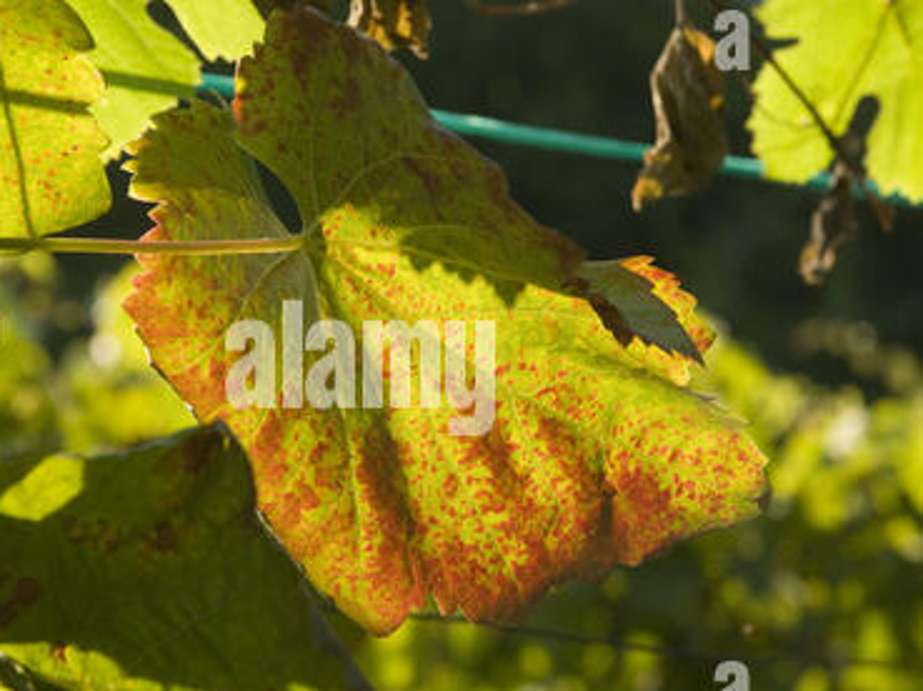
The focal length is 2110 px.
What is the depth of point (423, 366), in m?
0.456
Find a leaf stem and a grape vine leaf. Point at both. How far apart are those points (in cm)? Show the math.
Leaf stem: at (86, 244), depth ≈ 42.0 cm
Grape vine leaf: at (421, 266), depth ≈ 44.5 cm
Gap across the image ≈ 6.7 cm
Depth gap = 44.5 - 42.0 = 2.5 cm
Total distance = √(gap across the image² + depth gap²) = √(6.7² + 2.5²) = 7.2 cm
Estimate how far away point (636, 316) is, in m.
0.427
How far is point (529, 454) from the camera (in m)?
0.454
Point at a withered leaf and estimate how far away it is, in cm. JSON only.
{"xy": [684, 118], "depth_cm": 57.3}
